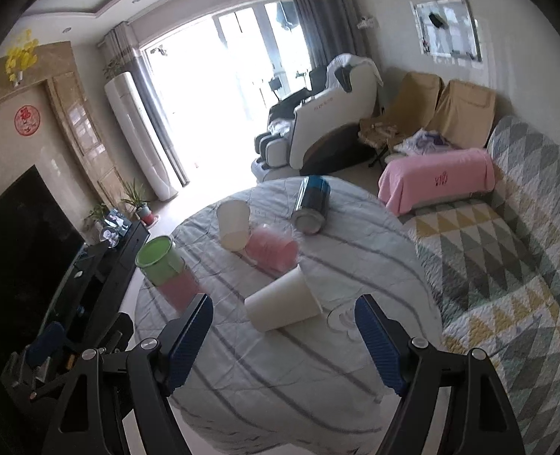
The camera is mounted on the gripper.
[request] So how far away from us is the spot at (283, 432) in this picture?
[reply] 0.20 metres
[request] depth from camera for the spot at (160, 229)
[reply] 2.10 metres
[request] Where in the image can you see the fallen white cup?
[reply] (283, 305)
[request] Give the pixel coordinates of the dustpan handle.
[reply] not in this picture
